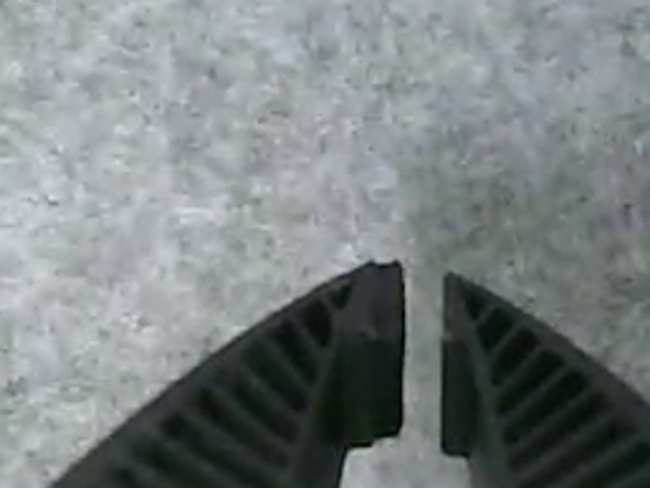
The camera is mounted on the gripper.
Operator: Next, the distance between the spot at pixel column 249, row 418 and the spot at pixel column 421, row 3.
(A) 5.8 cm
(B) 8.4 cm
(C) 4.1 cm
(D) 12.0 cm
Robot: A
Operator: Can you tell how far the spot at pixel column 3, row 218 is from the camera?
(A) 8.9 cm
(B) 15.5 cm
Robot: B
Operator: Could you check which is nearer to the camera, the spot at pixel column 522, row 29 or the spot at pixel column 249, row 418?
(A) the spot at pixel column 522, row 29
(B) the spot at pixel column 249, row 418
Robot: B
